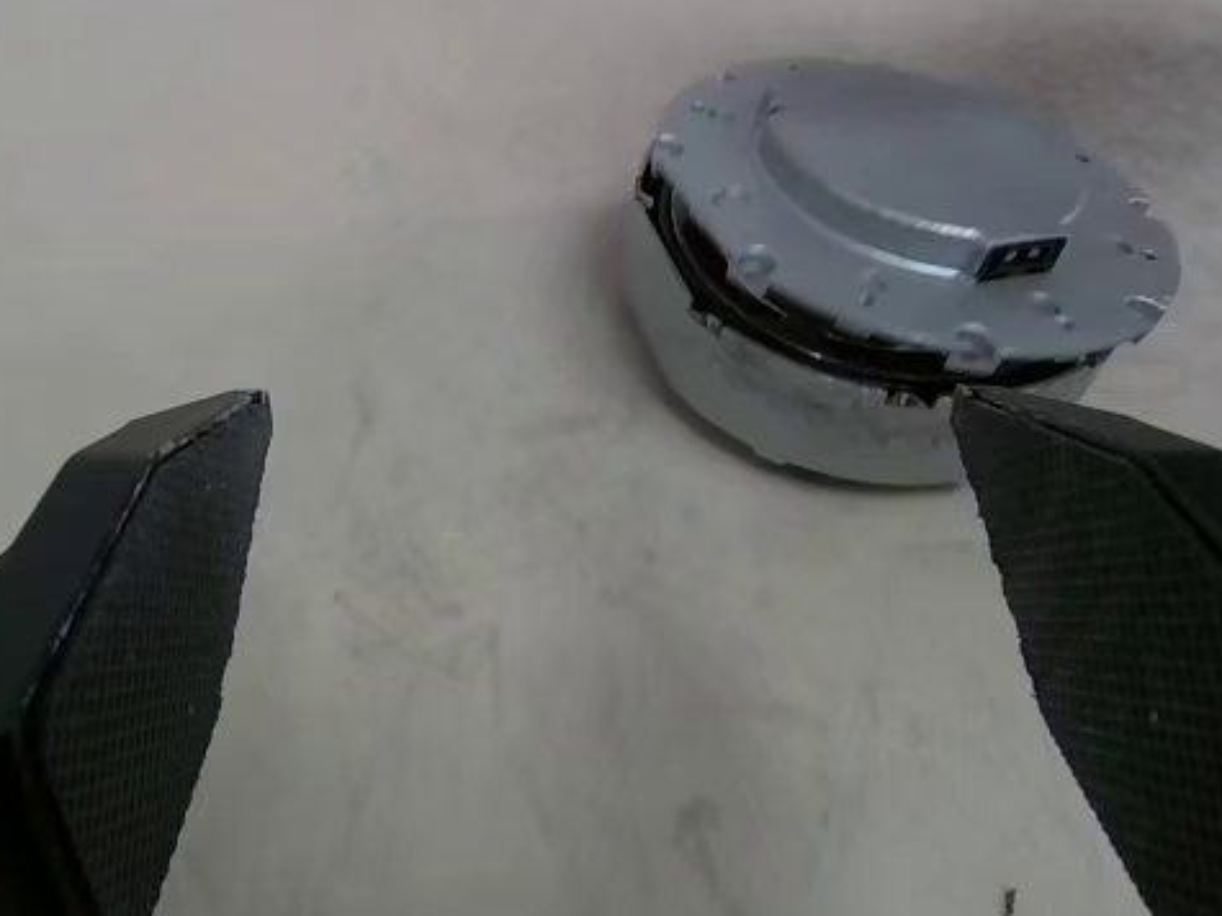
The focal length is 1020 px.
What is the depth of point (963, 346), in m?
0.138
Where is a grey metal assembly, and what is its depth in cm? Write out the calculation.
Location: (855, 238)
Opposite edges: (629, 210), (1123, 344)
Span in pixels = sqrt((1123 - 629)**2 + (344 - 210)**2) = 512 px
Physical span ~ 7.6 cm
Distance = focal length * physical span / span in pixels = 1020 * 7.6 / 512 = 15.1 cm
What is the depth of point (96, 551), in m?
0.066
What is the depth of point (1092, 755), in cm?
7.8
